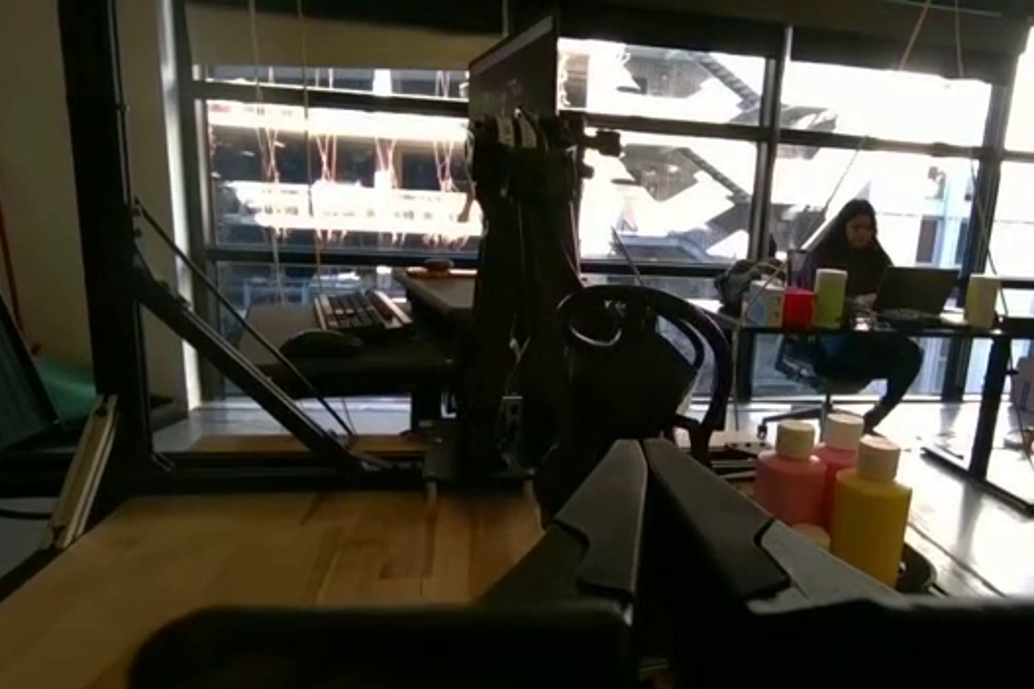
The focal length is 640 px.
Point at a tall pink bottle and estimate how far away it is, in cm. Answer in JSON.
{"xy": [789, 474], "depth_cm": 45.5}
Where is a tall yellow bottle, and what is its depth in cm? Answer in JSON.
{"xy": [874, 499], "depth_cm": 42.3}
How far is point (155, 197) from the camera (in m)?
3.172
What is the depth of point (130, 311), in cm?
61.9
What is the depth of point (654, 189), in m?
3.599
